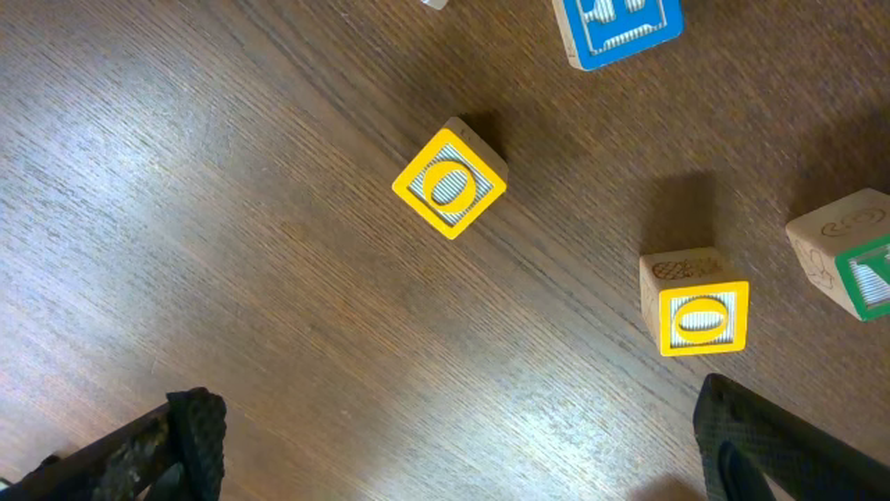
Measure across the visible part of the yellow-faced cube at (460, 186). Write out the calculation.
True span: about 3.0 cm
Opposite edges: (421, 149), (484, 208)
Span in the image = sqrt((484 - 421)^2 + (208 - 149)^2) = 86 px
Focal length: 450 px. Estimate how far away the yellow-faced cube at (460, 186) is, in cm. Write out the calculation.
Distance = focal length * true span / span in the image = 450 * 3.0 / 86 = 15.7 cm
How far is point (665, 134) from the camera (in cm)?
17.1
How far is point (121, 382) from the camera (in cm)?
26.8
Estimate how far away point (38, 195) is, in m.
0.22
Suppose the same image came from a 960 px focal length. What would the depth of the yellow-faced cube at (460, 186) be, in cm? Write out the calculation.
Distance = focal length * true span / span in the image = 960 * 3.0 / 86 = 33.5 cm
